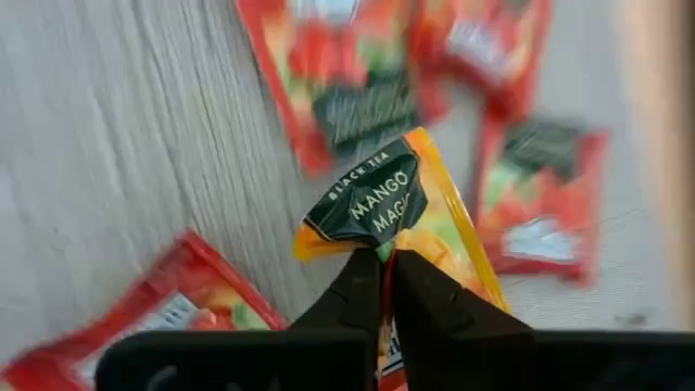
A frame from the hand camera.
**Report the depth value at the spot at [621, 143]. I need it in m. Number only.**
0.182

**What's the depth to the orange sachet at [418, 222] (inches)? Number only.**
4.3

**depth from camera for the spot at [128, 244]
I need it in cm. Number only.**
11.4

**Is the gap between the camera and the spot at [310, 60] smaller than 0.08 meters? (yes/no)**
no

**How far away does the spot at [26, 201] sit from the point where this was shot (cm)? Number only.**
10.6

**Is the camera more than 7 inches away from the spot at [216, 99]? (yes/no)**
no

